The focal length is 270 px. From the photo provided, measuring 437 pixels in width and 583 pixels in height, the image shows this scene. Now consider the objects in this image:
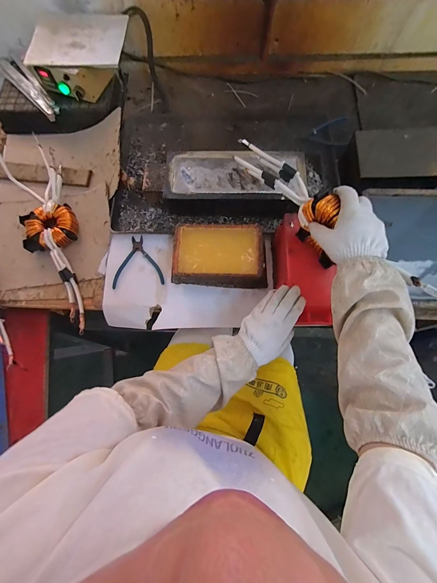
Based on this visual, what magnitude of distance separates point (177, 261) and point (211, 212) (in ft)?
0.623

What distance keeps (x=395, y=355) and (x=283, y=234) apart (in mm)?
331

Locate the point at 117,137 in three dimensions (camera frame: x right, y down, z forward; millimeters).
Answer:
(-279, -426, 742)

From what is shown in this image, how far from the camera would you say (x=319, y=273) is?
547mm

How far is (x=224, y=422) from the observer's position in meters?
0.546

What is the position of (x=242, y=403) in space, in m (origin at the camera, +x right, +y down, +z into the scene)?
(0.050, 0.232, 0.556)

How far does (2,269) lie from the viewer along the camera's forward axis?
72.1cm

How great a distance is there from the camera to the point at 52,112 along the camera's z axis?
774mm

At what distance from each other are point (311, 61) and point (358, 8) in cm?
16.4

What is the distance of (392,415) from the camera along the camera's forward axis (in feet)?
0.955

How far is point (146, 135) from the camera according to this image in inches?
31.61

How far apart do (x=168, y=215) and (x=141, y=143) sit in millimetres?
266

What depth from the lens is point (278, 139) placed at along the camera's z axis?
73.9 centimetres

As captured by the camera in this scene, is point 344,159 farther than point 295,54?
No

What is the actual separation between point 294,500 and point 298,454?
1.005ft

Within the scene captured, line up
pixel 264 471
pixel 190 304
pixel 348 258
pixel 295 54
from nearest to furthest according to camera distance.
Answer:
pixel 264 471, pixel 348 258, pixel 190 304, pixel 295 54

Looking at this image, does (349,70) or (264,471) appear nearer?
(264,471)

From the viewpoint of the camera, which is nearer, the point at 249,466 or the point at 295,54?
the point at 249,466

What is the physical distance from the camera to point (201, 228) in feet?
2.083

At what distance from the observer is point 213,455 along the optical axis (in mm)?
297

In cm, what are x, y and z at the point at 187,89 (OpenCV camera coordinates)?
(-10.0, -65.8, 87.2)

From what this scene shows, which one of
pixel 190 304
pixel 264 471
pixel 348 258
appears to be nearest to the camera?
pixel 264 471

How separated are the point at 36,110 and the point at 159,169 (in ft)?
1.647
